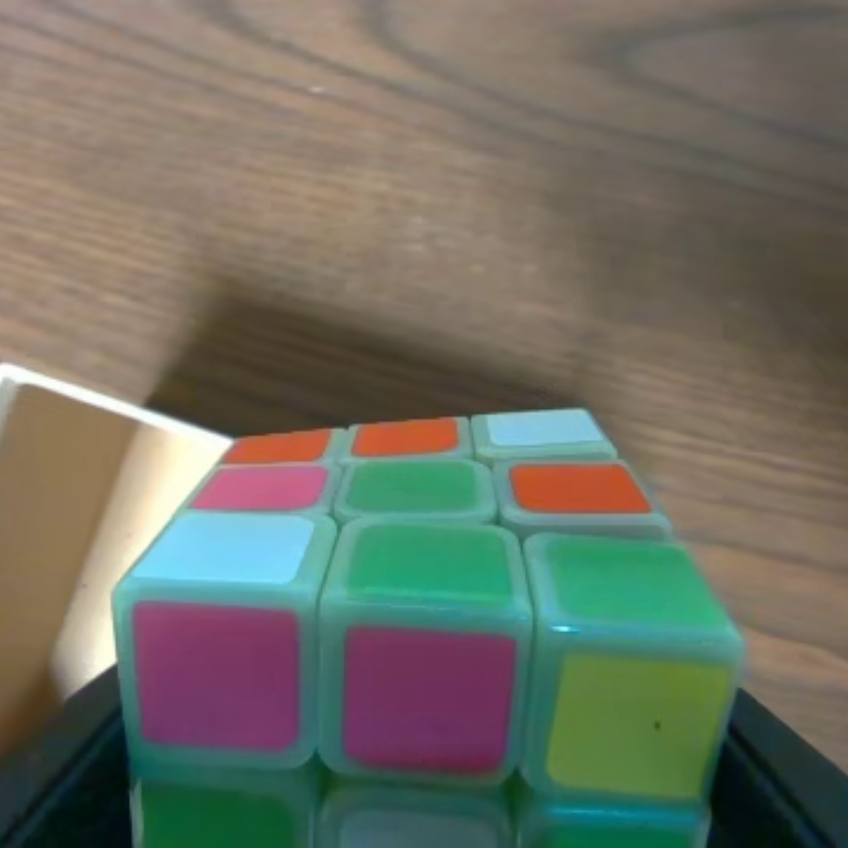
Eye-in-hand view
<question>Does the puzzle cube at <215, 597> stretch wider than 0.05 m? (yes/no)</question>
<answer>No</answer>
<question>What is the distance between the camera and the puzzle cube at <215, 597>? [m] Round it. Digits only.</question>
<answer>0.07</answer>
